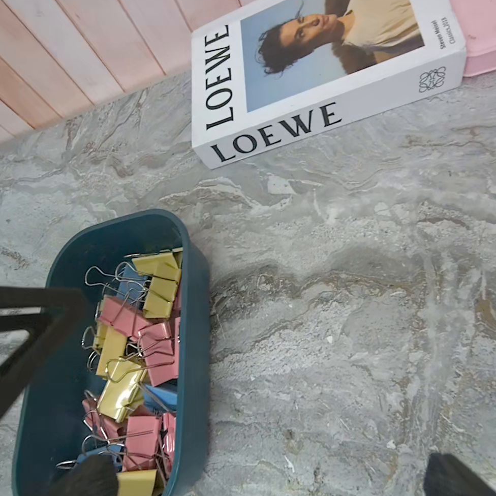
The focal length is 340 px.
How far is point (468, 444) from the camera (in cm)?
24.0
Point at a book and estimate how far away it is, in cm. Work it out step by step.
Location: (341, 47)
Edges: (192, 96), (451, 7)
Size in pixels = sqrt((451 - 192)**2 + (96 - 7)**2) = 274 px
Physical size ~ 27.2 cm
Depth = focal length * physical size / size in pixels = 340 * 27.2 / 274 = 33.8 cm
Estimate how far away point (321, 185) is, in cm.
34.8
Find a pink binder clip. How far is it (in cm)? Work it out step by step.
Location: (142, 426)
Edges: (139, 469), (145, 416)
Size in pixels = sqrt((145 - 139)**2 + (469 - 416)**2) = 53 px
Physical size ~ 4.5 cm
Depth = focal length * physical size / size in pixels = 340 * 4.5 / 53 = 28.9 cm
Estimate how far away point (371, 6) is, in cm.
34.5
